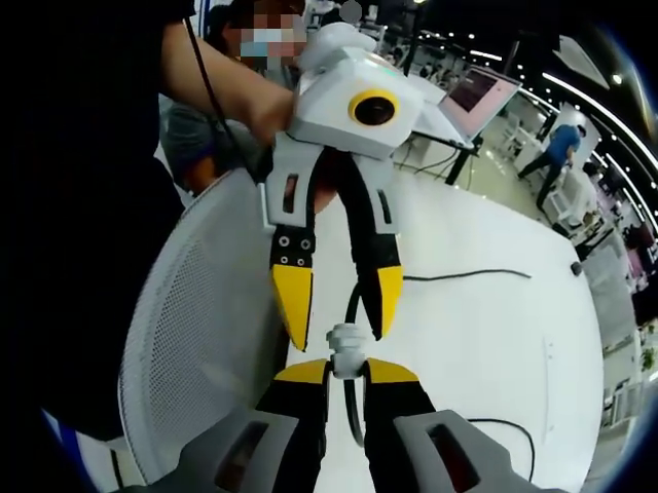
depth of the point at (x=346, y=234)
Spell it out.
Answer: Forty-one centimetres.
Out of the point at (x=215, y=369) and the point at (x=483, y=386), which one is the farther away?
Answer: The point at (x=483, y=386).
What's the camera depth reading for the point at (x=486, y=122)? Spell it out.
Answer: Thirty-six centimetres.
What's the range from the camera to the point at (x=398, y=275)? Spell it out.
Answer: Fourteen centimetres.
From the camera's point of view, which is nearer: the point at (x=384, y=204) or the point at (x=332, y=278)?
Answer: The point at (x=384, y=204).
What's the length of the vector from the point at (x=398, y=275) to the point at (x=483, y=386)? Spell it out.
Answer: Thirty-three centimetres.
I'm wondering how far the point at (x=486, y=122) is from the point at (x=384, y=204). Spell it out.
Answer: Forty-eight centimetres.
